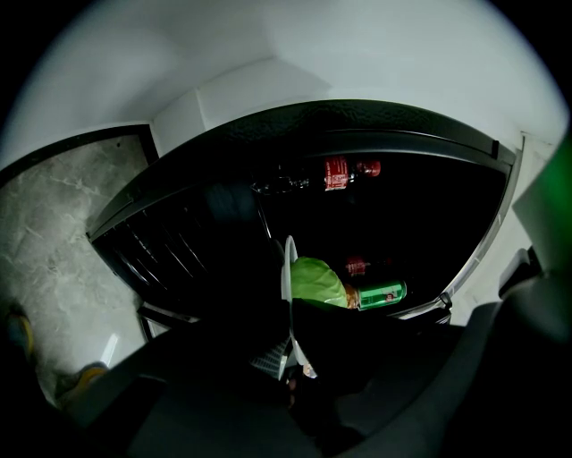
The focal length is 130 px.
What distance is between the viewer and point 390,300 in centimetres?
20.1

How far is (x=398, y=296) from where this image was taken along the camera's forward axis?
200 millimetres

